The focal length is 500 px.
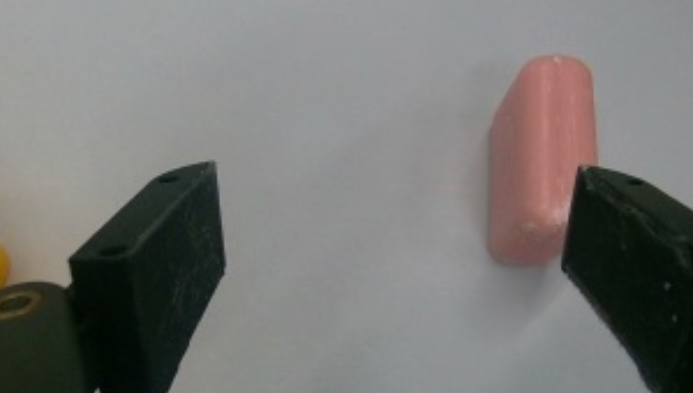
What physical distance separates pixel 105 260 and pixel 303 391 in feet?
0.49

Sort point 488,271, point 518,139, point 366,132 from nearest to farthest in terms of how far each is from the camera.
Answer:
point 518,139 → point 488,271 → point 366,132

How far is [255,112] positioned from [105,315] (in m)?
0.19

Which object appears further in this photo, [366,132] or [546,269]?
[366,132]

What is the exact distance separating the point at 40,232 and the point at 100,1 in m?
0.13

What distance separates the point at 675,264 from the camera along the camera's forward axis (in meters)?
0.07

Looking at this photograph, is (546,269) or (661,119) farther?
(661,119)

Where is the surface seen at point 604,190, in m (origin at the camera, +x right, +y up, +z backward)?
(0.049, 0.001, -0.094)

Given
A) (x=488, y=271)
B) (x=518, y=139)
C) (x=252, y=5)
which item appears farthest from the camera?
(x=252, y=5)

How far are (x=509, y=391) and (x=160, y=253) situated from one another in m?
0.17

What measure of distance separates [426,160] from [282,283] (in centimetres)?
8.9

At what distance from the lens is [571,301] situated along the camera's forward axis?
0.712 feet

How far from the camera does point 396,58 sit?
0.865ft

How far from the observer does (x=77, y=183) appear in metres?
0.23

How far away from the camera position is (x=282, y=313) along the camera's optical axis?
21.4 cm

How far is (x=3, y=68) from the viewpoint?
0.26 metres

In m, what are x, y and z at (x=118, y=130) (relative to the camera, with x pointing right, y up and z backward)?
(-0.109, 0.032, -0.246)

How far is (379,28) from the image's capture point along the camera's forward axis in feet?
0.89

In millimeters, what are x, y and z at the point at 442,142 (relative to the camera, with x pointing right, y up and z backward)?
(47, 27, -246)

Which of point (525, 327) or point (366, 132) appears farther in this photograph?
point (366, 132)

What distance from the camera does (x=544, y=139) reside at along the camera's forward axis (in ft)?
0.61

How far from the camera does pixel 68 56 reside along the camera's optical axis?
262mm

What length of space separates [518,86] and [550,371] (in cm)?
12.0
